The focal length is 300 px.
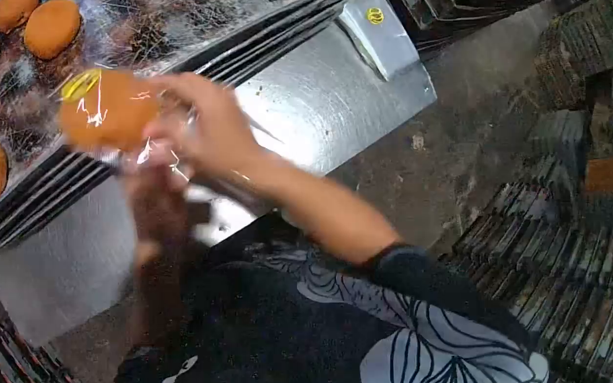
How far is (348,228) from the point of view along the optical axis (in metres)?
0.343

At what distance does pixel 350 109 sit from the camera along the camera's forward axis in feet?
2.024

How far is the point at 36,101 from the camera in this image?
0.934 feet

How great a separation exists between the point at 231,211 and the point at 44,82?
400 millimetres

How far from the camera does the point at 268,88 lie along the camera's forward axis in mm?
572

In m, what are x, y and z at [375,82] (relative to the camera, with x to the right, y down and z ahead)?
(0.163, -0.241, 0.636)

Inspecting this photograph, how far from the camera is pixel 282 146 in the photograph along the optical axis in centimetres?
58.9

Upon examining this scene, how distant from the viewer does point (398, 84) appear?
65.5cm

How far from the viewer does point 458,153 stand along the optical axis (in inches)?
65.27

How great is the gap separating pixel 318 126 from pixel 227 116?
14.58 inches

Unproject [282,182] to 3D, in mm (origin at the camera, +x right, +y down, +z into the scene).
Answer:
(-23, -8, 298)

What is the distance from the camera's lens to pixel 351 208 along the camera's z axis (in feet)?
1.139

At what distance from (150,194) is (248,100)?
375mm

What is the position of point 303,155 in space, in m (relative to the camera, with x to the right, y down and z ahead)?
(-0.005, -0.072, 0.599)

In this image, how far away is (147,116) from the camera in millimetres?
224
